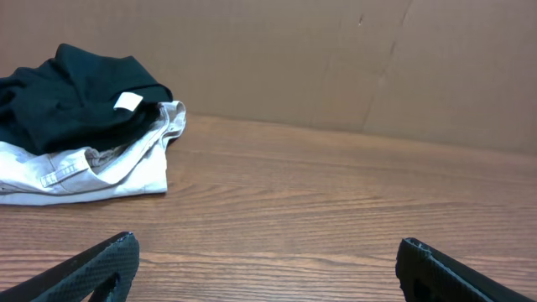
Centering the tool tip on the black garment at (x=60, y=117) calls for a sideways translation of 9 inches to the left.
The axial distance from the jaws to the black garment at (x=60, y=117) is 8 inches.
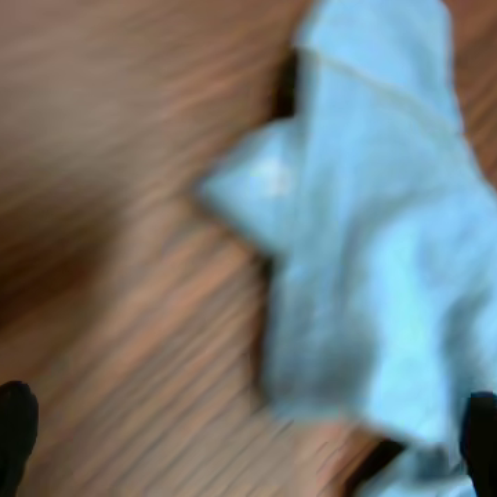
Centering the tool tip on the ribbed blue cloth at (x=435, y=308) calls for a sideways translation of 2 inches to the right.
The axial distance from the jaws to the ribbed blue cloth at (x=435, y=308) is 2 inches.
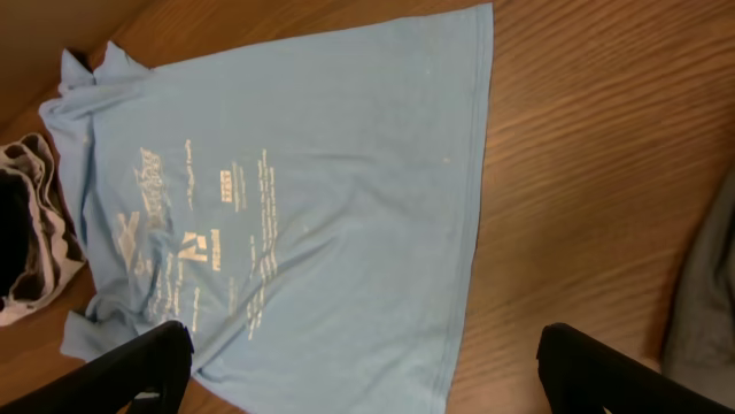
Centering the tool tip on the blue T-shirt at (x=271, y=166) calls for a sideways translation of 5 inches to the left.
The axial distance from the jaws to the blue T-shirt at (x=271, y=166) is 15 inches.
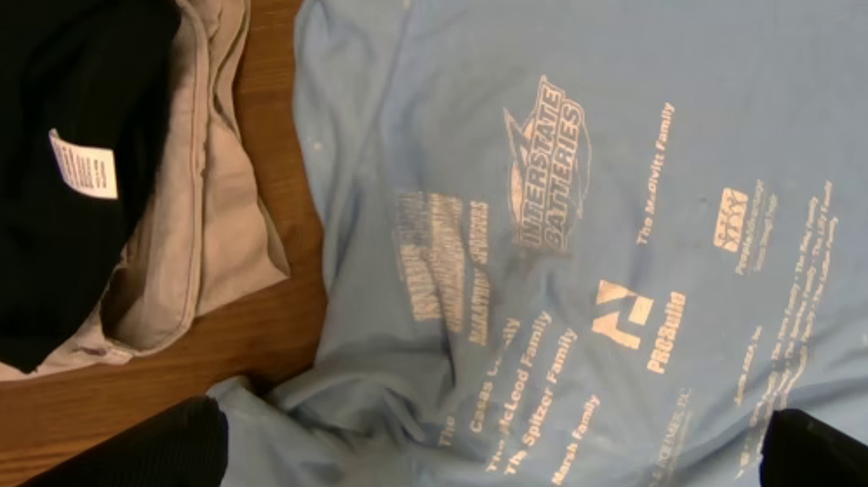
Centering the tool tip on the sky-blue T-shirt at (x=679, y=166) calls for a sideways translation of 5 inches to the right.
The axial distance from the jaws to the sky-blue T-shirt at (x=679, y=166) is 12 inches.
